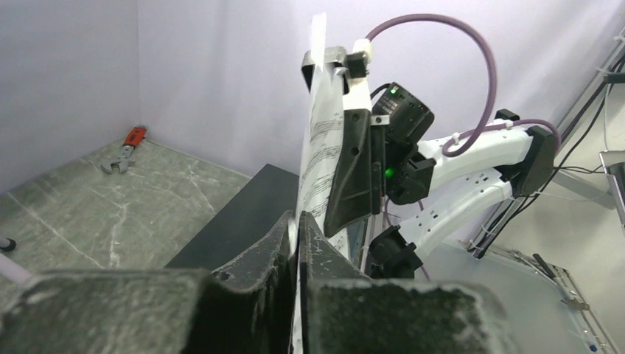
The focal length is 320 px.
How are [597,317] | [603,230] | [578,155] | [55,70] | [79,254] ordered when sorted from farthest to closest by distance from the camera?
[603,230] → [597,317] → [578,155] → [55,70] → [79,254]

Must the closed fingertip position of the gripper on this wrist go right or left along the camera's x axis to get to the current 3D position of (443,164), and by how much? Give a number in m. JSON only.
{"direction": "right", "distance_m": 0.186}

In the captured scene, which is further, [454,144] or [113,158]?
[113,158]

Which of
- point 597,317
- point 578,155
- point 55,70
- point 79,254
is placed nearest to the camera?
point 79,254

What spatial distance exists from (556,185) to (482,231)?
197 millimetres

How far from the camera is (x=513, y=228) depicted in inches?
36.96

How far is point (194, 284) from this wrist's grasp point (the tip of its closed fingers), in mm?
116

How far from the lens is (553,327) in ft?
2.260

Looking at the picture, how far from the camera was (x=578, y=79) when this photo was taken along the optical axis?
24.72 inches

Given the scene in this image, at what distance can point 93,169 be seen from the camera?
2.423ft

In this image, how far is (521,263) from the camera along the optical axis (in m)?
0.857

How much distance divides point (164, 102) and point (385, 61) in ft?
1.992

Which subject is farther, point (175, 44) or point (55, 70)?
point (175, 44)

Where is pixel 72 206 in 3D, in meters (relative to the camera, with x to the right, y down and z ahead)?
(-0.480, 0.056, 0.632)

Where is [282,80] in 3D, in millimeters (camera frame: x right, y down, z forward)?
(-71, -243, 780)

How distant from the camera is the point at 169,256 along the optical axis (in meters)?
0.594

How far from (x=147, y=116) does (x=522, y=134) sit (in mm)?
925

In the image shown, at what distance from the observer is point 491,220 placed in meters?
0.787

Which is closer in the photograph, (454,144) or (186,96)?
(454,144)

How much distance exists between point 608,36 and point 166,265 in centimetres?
89.1

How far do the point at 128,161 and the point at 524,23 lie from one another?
36.08 inches

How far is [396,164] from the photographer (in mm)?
404

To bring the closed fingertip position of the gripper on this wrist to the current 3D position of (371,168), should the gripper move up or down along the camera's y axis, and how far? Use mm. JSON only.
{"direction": "up", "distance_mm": 27}

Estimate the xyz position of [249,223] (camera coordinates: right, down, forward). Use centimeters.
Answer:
(-12.9, 9.2, 66.2)

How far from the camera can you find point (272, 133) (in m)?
0.854

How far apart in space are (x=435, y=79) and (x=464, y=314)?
0.751 m

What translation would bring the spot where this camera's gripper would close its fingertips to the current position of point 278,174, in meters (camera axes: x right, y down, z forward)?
(-0.081, -0.030, 0.699)
